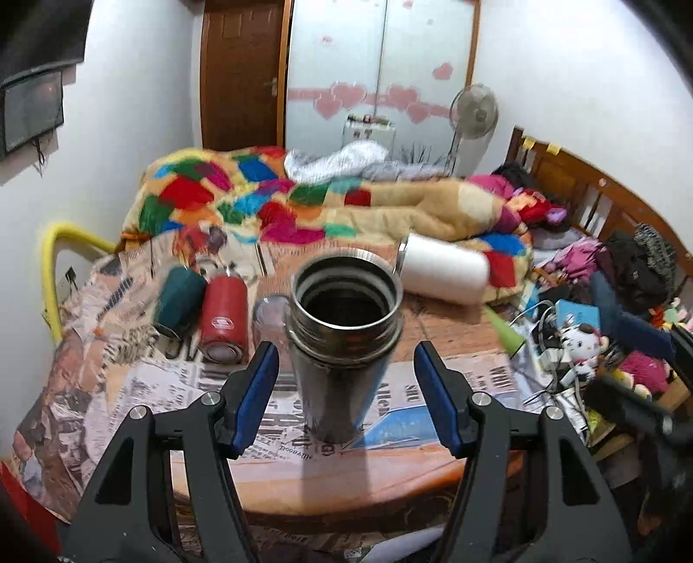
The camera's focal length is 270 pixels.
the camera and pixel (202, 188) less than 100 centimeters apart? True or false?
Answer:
true
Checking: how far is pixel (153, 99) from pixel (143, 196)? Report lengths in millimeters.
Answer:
About 1511 millimeters, straight-line.
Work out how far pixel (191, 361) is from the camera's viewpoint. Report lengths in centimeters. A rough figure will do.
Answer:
Its depth is about 29 centimeters.
